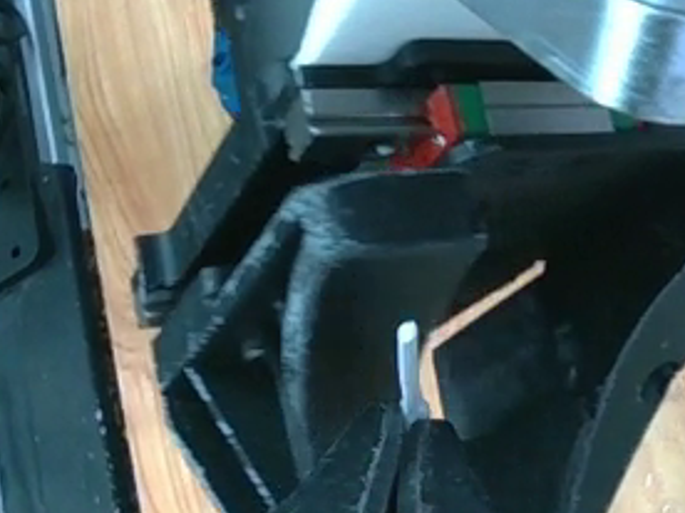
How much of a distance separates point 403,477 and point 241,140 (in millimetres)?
64

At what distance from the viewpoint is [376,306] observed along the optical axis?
0.137 m

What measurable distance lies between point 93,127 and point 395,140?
1.385ft

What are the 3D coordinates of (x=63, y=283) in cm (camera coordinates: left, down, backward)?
(13.0, 1.3, -51.7)

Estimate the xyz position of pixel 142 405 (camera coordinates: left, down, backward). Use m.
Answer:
(0.085, 0.065, -0.472)

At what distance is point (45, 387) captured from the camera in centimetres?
50.5

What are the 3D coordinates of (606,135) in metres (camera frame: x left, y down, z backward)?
(-0.036, -0.017, -0.144)

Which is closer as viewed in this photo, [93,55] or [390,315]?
[390,315]

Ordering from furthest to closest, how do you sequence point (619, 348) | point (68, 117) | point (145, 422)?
point (68, 117) → point (145, 422) → point (619, 348)

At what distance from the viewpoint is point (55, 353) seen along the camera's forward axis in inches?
20.00

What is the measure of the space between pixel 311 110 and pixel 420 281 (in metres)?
0.026

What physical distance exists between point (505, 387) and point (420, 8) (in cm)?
9.0

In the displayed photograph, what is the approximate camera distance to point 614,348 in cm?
16.9

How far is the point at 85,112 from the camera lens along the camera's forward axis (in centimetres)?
54.5

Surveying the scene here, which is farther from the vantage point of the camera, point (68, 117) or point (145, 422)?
point (68, 117)

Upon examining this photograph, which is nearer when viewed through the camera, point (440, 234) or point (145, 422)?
point (440, 234)

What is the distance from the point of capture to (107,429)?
48.2cm

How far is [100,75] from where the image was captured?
1.796 feet

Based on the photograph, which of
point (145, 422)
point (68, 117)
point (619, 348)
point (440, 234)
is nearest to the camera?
point (440, 234)

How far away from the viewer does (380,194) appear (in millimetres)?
131

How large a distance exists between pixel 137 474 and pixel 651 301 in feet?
1.121

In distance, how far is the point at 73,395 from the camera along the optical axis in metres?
0.496

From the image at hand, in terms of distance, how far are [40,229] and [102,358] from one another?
7.5 cm
